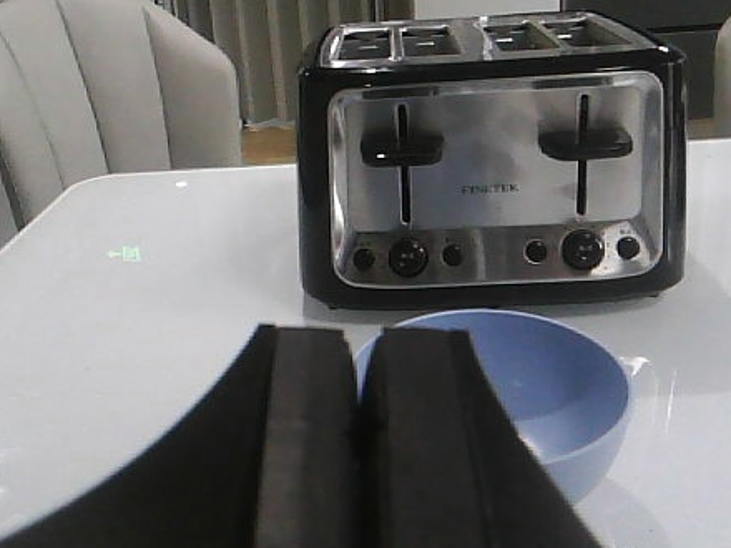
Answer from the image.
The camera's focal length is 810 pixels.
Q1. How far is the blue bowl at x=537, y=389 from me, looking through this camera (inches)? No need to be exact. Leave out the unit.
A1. 17

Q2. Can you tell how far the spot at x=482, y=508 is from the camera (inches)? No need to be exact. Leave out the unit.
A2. 3

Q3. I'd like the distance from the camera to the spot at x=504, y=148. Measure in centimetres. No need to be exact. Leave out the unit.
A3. 53

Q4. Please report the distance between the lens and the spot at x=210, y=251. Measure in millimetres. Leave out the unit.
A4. 708

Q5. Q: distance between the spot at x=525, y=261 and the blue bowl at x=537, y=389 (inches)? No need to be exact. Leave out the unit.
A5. 5

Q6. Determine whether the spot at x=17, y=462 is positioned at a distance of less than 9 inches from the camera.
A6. No.

